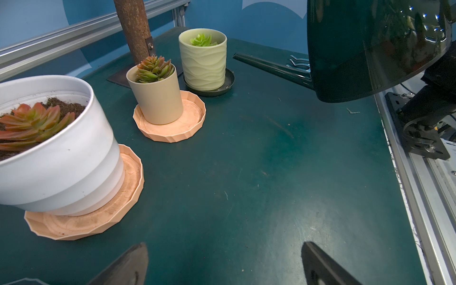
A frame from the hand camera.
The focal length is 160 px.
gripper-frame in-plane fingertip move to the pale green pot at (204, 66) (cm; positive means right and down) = -4.6, -8.6
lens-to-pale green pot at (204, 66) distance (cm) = 34.2
